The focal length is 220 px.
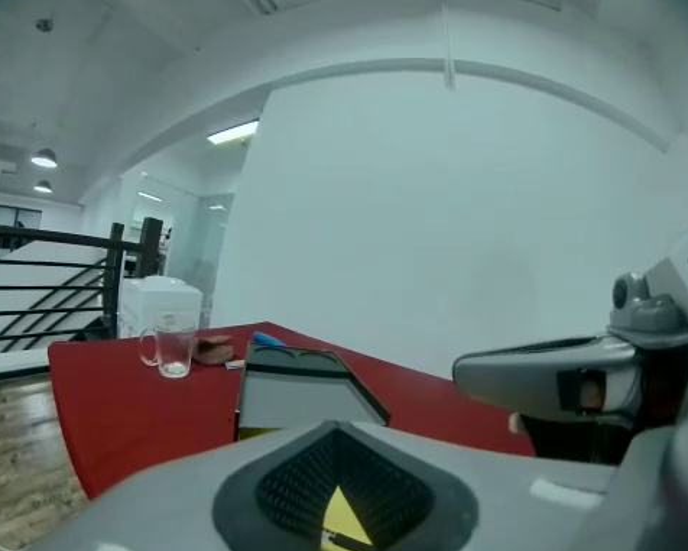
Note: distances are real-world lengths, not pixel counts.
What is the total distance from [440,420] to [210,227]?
2216 millimetres

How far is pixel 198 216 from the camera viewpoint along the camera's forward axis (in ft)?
6.375

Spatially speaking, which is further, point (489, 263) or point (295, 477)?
point (489, 263)

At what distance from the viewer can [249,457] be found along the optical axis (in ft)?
0.187

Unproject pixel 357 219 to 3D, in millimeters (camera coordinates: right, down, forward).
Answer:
(44, -180, 696)

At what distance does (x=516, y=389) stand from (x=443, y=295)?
0.533 meters

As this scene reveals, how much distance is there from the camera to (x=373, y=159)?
0.705 metres

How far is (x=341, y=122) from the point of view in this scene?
770mm

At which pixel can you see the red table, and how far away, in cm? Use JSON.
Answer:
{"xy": [146, 412], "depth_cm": 17.0}

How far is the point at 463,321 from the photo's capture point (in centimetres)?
55.4

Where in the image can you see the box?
(298, 399)

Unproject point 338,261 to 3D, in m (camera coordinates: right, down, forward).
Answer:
(-0.016, -0.047, 0.700)

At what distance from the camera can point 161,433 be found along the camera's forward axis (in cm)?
15.4

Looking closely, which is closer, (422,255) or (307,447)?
(307,447)

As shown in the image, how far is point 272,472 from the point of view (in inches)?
1.99

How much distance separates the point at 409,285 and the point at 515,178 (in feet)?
1.525

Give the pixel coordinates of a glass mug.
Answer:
(172, 350)

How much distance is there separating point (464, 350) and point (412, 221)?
39.9 centimetres

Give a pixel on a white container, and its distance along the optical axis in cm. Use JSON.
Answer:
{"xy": [165, 295], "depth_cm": 57.5}

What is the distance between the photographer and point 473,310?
0.549 meters

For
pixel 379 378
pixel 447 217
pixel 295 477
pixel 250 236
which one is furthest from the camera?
pixel 250 236
